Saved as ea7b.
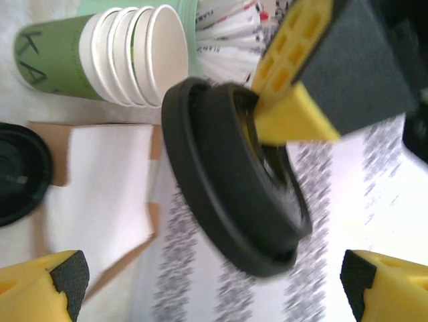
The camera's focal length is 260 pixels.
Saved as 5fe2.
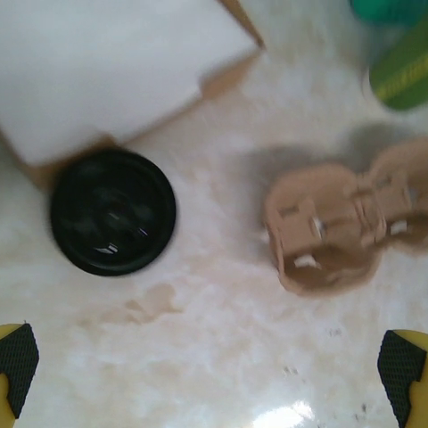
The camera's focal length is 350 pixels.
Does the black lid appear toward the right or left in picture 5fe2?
left
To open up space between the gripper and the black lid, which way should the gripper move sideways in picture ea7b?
right
